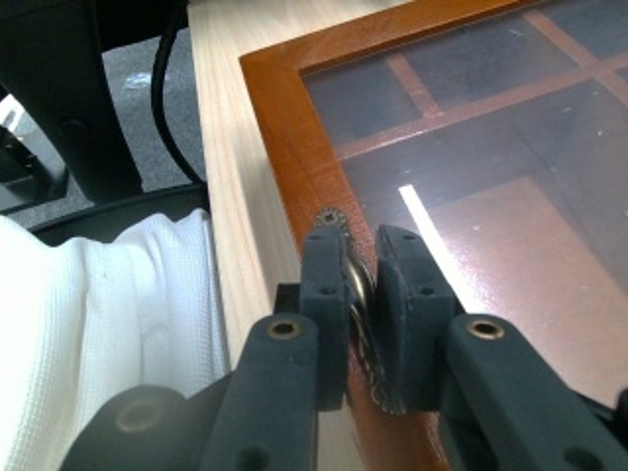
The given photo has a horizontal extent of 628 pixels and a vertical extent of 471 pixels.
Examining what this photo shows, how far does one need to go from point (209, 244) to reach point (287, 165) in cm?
16.3

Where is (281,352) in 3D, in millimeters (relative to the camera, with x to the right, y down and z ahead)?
(-5, 17, 63)

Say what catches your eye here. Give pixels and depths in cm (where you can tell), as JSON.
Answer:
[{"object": "small round brass clasp", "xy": [358, 295]}, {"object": "white sleeve", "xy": [53, 324], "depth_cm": 23.8}]

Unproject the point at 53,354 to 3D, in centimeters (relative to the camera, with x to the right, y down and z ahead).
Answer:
(-13.8, 6.3, 22.7)

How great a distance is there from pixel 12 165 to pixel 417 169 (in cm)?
144.1

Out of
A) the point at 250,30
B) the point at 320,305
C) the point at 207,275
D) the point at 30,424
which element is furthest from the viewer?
the point at 250,30

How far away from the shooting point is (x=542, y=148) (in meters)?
0.171

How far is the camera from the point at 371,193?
0.167 meters

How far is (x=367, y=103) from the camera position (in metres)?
0.191

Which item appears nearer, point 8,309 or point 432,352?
point 432,352

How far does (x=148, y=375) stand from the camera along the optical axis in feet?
0.834

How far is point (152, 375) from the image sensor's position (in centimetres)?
25.4

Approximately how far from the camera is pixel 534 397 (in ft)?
0.174

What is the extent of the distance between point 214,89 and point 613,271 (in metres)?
0.247

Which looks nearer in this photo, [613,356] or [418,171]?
[613,356]

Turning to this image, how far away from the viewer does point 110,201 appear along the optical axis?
0.472m

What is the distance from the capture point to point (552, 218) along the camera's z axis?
152 millimetres

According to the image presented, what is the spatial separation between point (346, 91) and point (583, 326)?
0.442 feet
